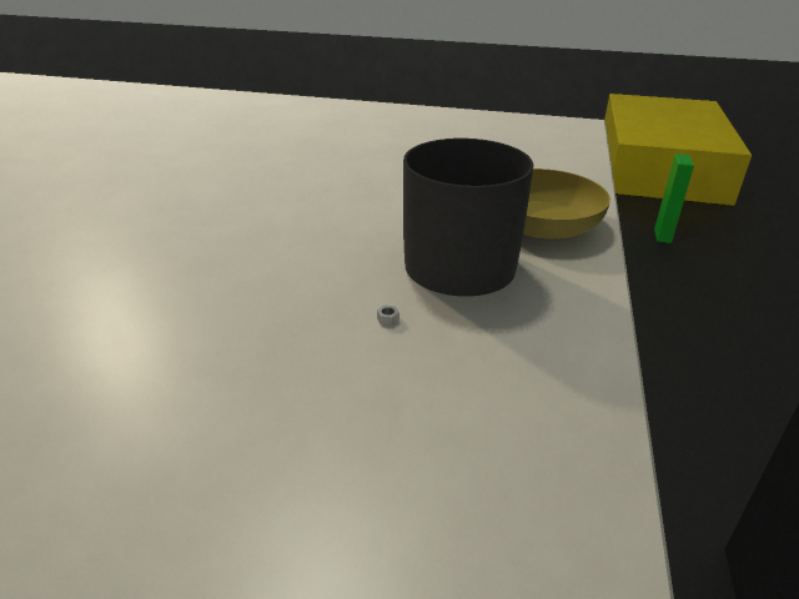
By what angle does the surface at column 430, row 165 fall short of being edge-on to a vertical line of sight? Approximately 0°
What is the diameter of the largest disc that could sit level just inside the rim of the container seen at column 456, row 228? Approximately 0.083 metres
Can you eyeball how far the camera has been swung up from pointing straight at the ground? Approximately 56°
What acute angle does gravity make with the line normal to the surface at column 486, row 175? Approximately 89°
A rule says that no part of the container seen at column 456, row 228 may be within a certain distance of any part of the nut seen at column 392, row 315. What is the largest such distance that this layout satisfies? Approximately 0.038 metres
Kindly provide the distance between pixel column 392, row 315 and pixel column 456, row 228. Approximately 0.069 metres
